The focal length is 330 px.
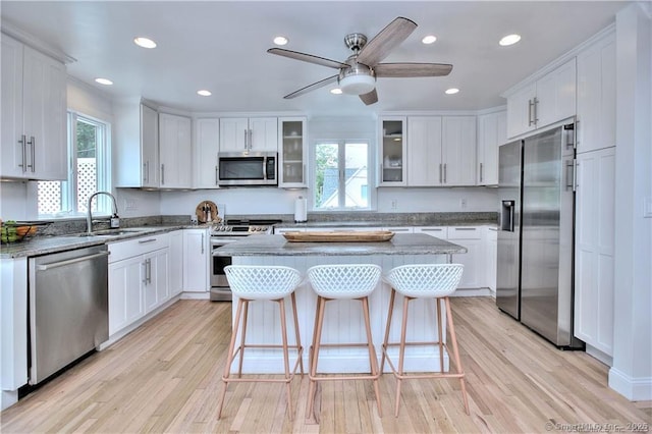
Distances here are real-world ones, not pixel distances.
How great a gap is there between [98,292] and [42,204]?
3.54 ft

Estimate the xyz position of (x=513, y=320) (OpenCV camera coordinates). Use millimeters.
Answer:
(1856, 1021, 3248)

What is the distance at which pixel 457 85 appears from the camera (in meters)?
3.28

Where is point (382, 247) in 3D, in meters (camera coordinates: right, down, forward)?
(0.36, 0.19, 2.08)

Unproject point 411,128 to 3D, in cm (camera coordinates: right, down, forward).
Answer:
(110, -114, 427)

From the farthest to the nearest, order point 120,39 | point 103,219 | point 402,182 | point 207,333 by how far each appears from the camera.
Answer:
point 402,182
point 103,219
point 207,333
point 120,39

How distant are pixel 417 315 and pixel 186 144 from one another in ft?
11.6

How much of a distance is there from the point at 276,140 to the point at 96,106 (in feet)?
6.42

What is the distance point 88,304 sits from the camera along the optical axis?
2.39 meters

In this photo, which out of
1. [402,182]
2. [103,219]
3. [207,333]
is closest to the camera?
[207,333]

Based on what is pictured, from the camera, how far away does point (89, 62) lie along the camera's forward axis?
2.75 meters

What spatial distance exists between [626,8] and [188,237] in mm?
4259

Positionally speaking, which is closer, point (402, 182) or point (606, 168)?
point (606, 168)

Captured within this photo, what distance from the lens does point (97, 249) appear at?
2.49 m

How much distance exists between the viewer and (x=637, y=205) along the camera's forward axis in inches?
76.5

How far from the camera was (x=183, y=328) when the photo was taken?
3094mm

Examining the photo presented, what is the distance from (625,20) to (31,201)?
4392mm

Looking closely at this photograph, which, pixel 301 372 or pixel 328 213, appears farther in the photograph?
pixel 328 213

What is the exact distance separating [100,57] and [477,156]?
4.15 meters

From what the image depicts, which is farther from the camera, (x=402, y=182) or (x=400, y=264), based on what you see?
(x=402, y=182)

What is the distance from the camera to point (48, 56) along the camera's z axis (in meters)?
2.50

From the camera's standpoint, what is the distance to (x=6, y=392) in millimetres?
1887

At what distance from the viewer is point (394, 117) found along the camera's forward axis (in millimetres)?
4270
